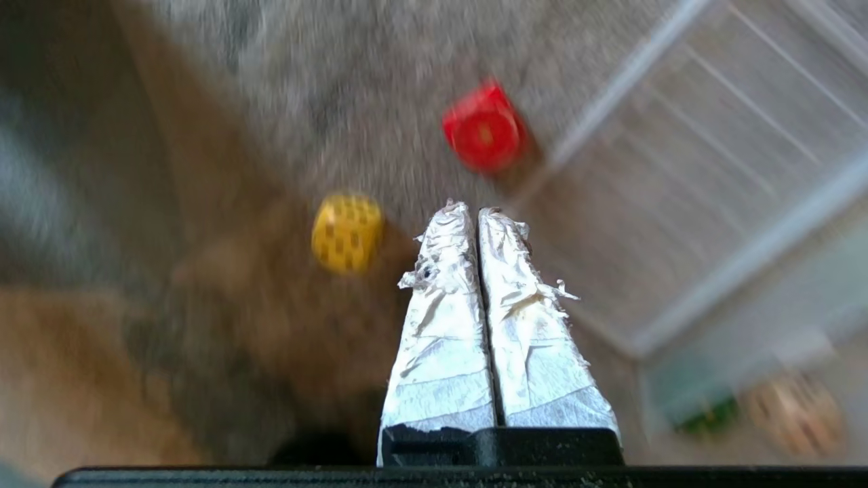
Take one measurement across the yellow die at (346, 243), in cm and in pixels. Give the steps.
Actual span ≈ 7.1 cm
Endpoints: (341, 274), (354, 195)
Span in pixels = sqrt((354 - 341)^2 + (274 - 195)^2) = 80 px
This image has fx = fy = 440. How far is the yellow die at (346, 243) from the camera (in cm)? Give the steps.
Depth = focal length * actual span / span in pixels = 440 * 7.1 / 80 = 39.0 cm
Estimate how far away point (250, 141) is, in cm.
39.5
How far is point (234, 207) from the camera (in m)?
0.426
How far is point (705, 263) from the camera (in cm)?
35.9
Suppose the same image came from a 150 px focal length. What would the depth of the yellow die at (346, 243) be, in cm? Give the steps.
Depth = focal length * actual span / span in pixels = 150 * 7.1 / 80 = 13.3 cm
